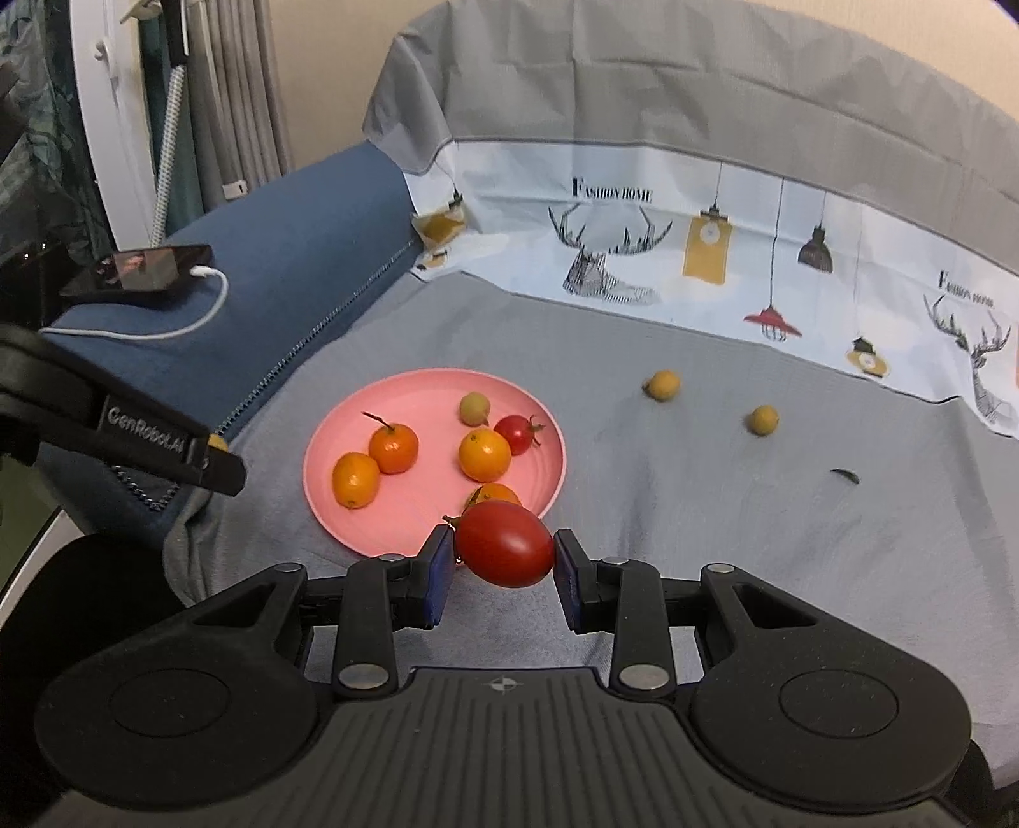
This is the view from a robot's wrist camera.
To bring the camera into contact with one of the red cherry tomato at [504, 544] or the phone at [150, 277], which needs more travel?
the phone
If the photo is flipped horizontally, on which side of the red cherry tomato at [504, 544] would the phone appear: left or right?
right
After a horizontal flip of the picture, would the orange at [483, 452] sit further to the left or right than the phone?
left
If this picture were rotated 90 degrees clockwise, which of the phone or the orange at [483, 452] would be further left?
the orange
